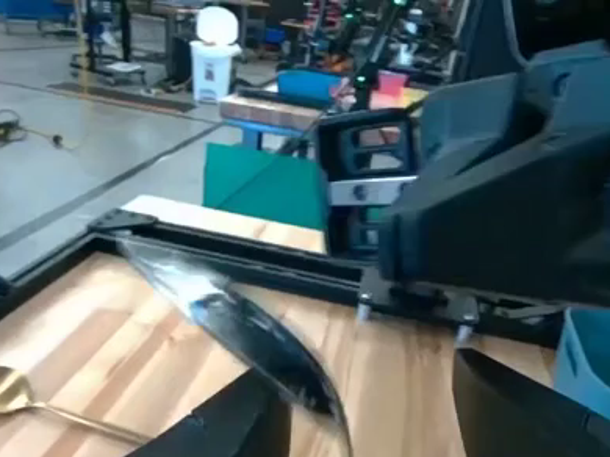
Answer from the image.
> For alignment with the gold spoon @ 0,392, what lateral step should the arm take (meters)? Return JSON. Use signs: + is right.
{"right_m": -0.25}
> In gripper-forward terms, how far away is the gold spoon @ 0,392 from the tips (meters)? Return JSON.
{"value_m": 0.21}
